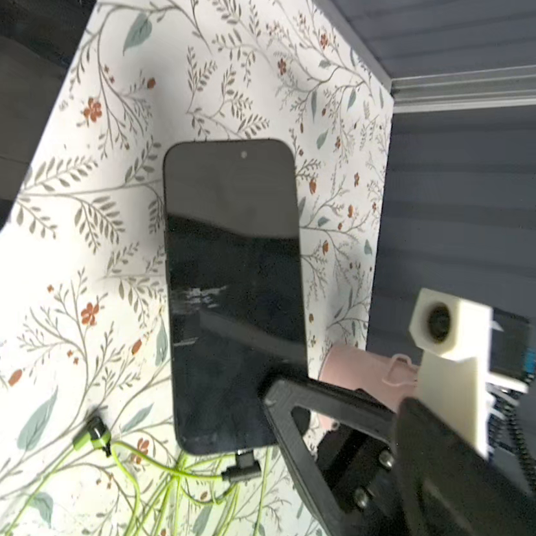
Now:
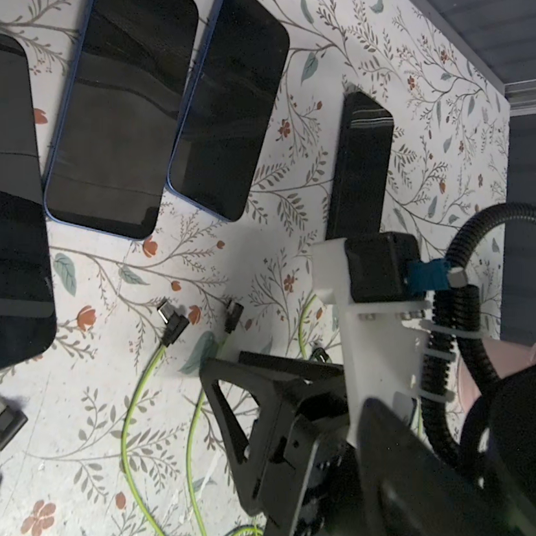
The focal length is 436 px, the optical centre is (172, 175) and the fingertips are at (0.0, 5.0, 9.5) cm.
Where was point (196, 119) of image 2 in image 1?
out of view
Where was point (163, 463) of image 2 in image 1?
out of view
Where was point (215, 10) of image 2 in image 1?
out of view
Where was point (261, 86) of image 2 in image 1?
[40, 43]
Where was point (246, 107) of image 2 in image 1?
[7, 70]
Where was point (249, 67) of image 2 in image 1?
[16, 13]
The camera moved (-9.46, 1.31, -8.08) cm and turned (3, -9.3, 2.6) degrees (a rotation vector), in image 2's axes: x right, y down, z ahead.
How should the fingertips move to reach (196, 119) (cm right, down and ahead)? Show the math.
In image 1: out of view, so can't triangulate
Estimated depth ≈ 27.8 cm
Right of the camera ≈ 1.5 cm
Down from the camera ≈ -3.3 cm
From the fingertips = (right, down, depth) - fingertips = (1.5, -3.3, 27.8) - (0.0, 5.0, 9.5) = (1.5, -8.3, 18.3) cm
Between the fingers? no
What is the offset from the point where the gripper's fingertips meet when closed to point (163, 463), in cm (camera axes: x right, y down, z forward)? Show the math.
In image 1: out of view, so can't triangulate
Estimated depth ≈ 26.5 cm
Right of the camera ≈ -0.6 cm
Down from the camera ≈ 16.4 cm
From the fingertips = (right, down, depth) - fingertips = (-0.6, 16.4, 26.5) - (0.0, 5.0, 9.5) = (-0.6, 11.4, 17.0) cm
Between the fingers? no
